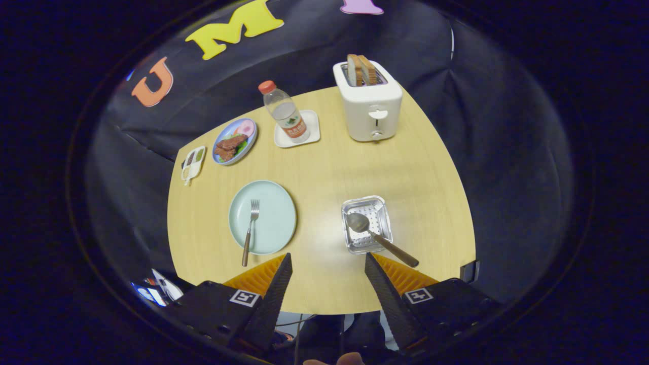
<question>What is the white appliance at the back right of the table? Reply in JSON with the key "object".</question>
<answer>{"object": "toaster"}</answer>
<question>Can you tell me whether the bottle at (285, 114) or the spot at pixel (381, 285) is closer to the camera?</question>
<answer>the spot at pixel (381, 285)</answer>
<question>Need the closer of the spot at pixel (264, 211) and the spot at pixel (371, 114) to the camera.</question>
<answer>the spot at pixel (371, 114)</answer>
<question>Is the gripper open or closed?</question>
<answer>The gripper is open.</answer>
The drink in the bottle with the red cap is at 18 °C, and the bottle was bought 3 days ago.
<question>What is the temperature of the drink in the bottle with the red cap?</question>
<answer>The drink in the bottle is at 18 °C.</answer>
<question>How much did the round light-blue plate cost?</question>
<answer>I can't tell from the photo what the plate cost.</answer>
